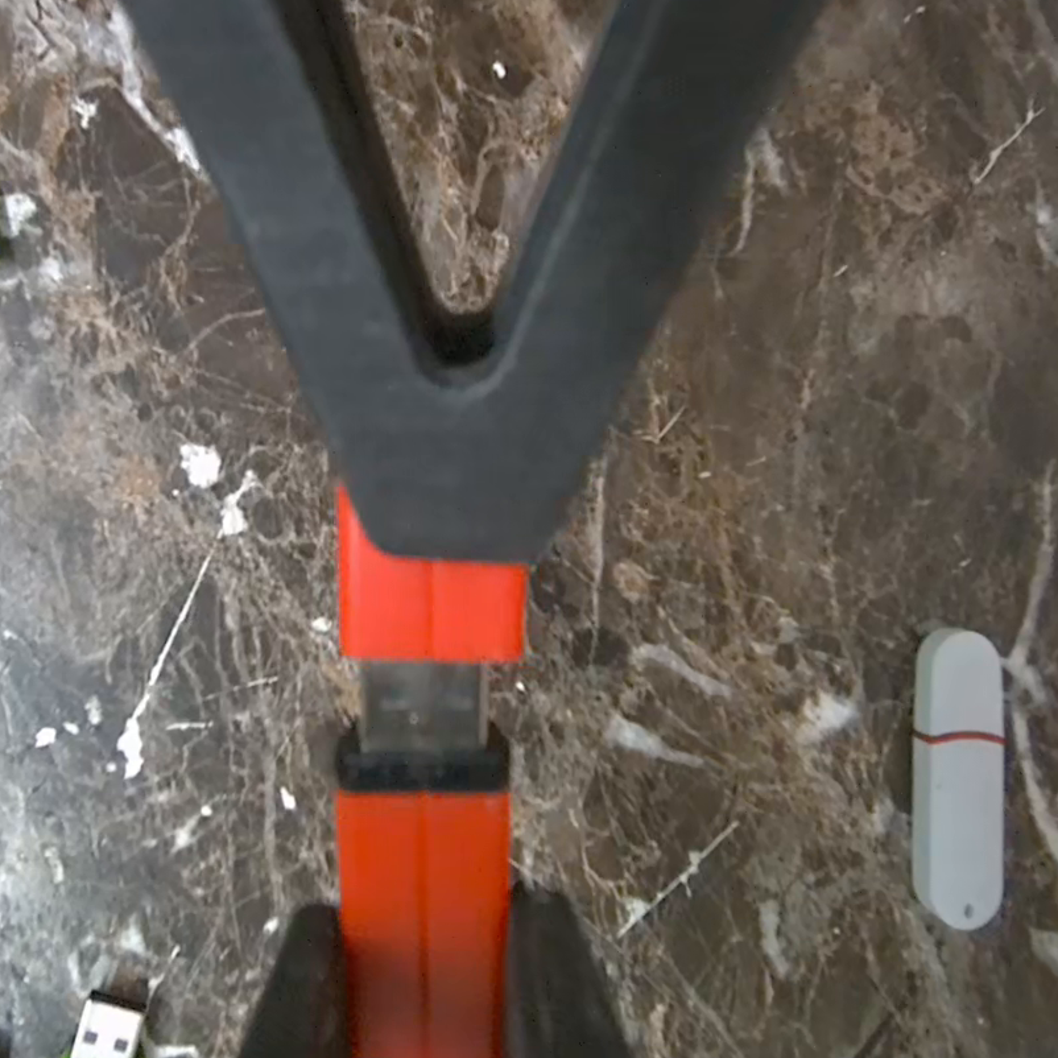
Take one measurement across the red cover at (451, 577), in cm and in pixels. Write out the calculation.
Real span ~ 1.7 cm
Endpoints: (337, 574), (528, 580)
Span in pixels = sqrt((528 - 337)**2 + (580 - 574)**2) = 191 px
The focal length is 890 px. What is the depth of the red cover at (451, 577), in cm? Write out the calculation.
Depth = focal length * real span / span in pixels = 890 * 1.7 / 191 = 7.9 cm
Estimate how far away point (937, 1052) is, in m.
0.200
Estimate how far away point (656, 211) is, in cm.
5.9
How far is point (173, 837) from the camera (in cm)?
18.4
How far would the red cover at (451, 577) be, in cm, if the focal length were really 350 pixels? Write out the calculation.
Depth = focal length * real span / span in pixels = 350 * 1.7 / 191 = 3.1 cm
